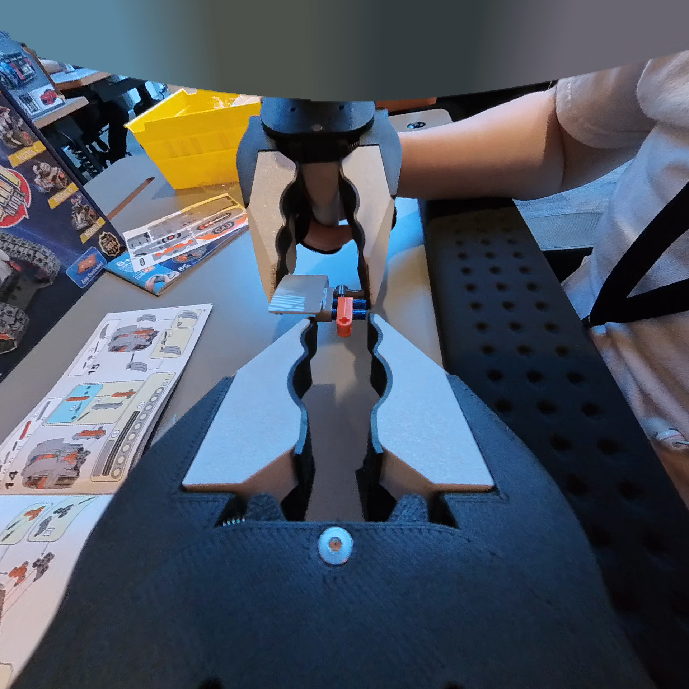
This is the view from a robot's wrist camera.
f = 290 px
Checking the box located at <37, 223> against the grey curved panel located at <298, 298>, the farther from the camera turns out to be the box.
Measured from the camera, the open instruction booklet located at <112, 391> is 24.9 cm away.
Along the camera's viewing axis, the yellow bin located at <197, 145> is 45.3 cm out.
